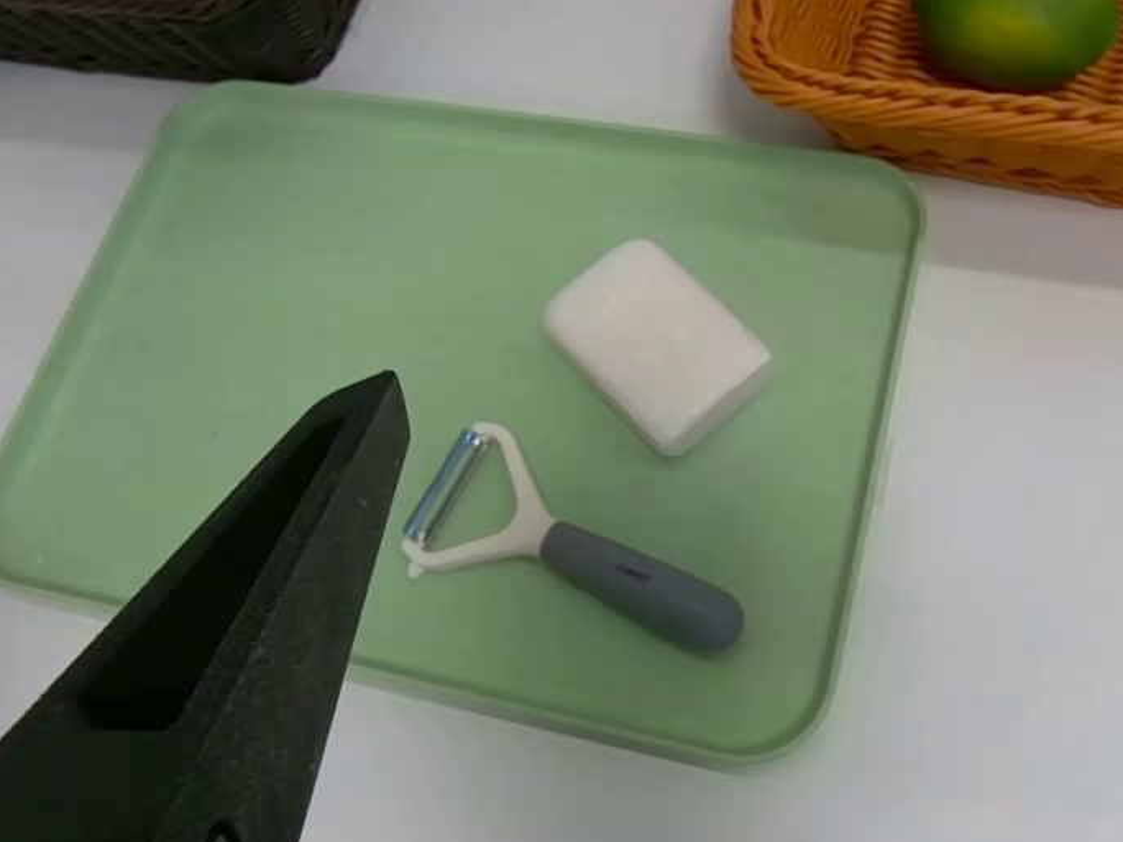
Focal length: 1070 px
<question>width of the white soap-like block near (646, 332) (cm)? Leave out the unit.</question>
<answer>6.0</answer>
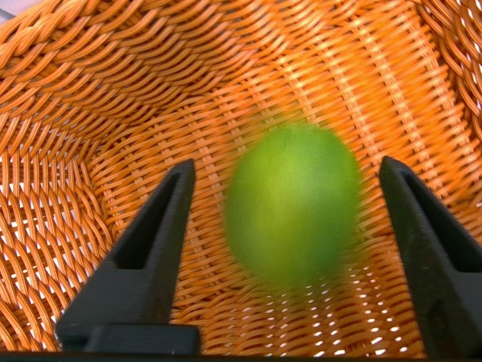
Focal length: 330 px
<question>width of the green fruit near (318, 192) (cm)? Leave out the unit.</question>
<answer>7.4</answer>
